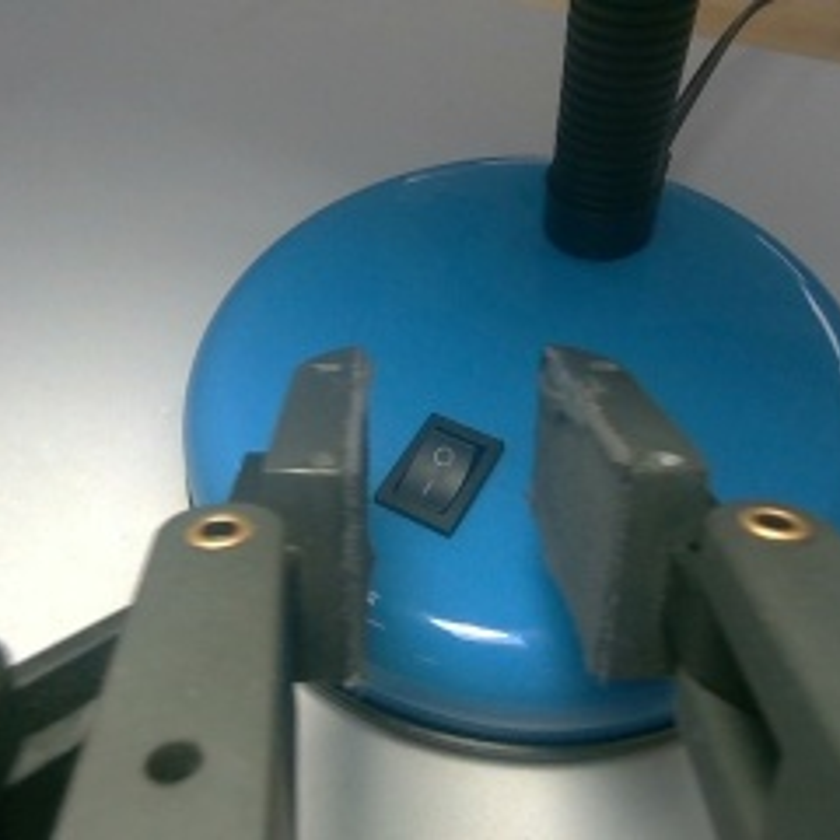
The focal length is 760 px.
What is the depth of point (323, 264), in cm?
17.0
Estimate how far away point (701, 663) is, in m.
0.073
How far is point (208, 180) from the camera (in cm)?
23.1
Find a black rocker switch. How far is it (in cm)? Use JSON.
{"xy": [432, 484], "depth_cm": 13.2}
